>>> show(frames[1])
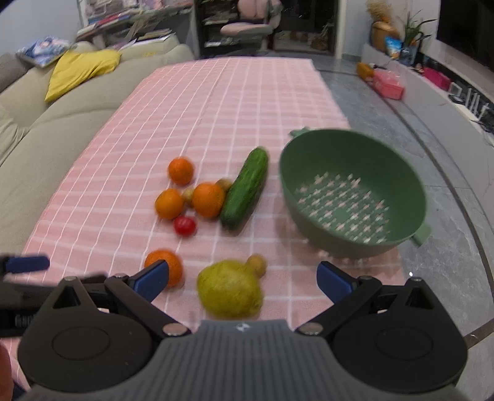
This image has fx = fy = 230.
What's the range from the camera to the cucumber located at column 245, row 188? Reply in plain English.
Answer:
About 298 mm.
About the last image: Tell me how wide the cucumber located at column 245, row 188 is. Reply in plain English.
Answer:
I'd put it at 41 mm.
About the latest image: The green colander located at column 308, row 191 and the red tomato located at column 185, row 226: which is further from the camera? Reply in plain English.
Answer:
The green colander, by depth.
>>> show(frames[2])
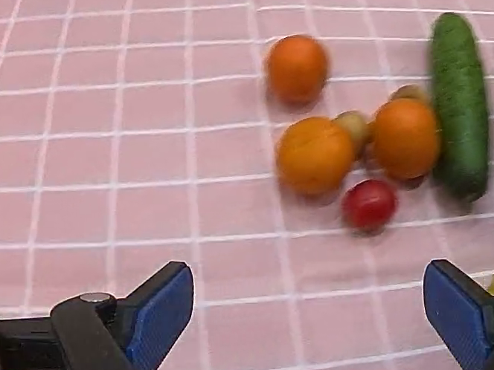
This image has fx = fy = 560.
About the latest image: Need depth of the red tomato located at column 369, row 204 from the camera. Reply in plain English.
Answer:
296 mm, roughly.
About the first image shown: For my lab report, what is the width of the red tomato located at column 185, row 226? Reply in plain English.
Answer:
That'd be about 30 mm.
